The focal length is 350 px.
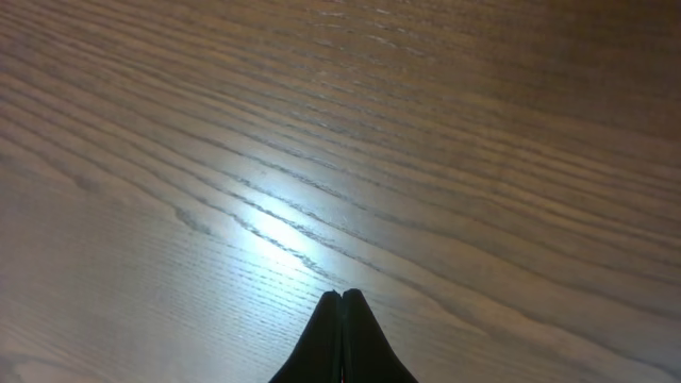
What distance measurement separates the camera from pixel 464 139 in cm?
17.2

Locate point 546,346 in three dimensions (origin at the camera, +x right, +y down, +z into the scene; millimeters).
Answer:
(118, 89, 194)

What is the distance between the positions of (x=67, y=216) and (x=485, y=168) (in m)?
0.285

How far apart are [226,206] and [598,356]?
0.755ft

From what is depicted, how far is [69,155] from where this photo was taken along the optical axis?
234 millimetres

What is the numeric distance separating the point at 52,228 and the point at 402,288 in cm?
26.1

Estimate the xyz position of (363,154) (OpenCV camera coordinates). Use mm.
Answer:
(14, -19, 186)

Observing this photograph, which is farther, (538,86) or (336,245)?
(336,245)

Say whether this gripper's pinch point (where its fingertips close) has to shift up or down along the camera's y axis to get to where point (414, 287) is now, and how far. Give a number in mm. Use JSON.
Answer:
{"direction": "down", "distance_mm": 23}

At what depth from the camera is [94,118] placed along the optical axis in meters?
0.220

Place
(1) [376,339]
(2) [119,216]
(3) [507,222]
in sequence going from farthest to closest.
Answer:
1. (2) [119,216]
2. (3) [507,222]
3. (1) [376,339]

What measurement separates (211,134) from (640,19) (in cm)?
21.2

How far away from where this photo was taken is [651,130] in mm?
152

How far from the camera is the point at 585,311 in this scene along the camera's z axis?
183 mm

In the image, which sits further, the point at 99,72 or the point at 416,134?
the point at 99,72

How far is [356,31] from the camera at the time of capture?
168 millimetres

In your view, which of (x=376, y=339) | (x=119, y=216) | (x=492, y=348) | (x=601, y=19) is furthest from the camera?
(x=119, y=216)

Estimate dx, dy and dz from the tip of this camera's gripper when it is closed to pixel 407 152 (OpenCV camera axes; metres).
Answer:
(0.037, -0.054, 0.085)

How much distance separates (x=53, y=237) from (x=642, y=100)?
0.375 m

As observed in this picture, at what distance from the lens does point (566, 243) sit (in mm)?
175

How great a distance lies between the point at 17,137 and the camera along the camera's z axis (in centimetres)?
24.0

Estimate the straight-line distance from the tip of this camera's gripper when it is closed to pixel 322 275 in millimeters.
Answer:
121

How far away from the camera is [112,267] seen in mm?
256

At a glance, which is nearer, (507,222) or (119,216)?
(507,222)

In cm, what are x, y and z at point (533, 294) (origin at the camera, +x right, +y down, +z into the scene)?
(10.7, 5.7, 18.7)

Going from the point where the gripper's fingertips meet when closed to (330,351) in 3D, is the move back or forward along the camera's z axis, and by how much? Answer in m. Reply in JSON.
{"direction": "back", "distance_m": 0.032}

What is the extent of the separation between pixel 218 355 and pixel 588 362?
24.0cm
